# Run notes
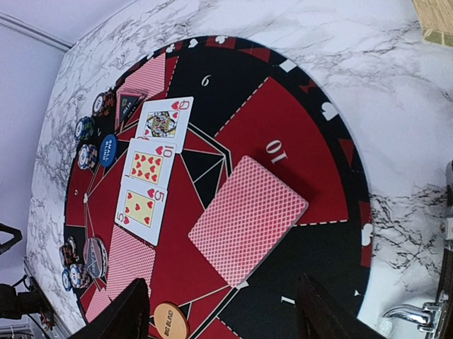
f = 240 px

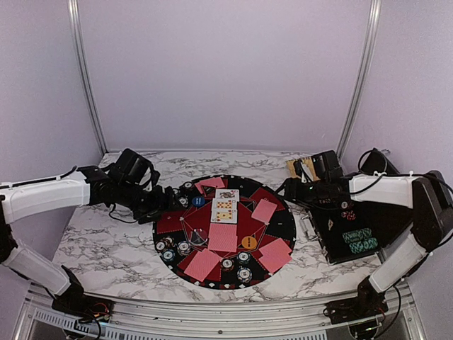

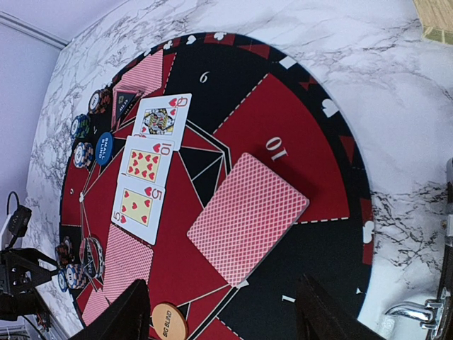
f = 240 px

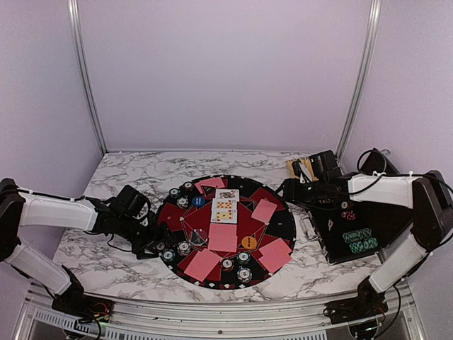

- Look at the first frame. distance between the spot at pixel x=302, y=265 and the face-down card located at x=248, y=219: 2.1 inches
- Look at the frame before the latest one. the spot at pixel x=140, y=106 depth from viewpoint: 11.6 inches
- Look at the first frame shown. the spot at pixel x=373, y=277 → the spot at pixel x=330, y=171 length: 3.3 inches
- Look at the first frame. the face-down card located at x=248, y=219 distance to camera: 7.2 inches
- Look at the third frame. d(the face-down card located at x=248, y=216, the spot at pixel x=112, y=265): 8.2 inches
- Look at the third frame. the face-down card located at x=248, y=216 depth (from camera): 7.1 inches
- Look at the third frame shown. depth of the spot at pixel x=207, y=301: 7.9 inches
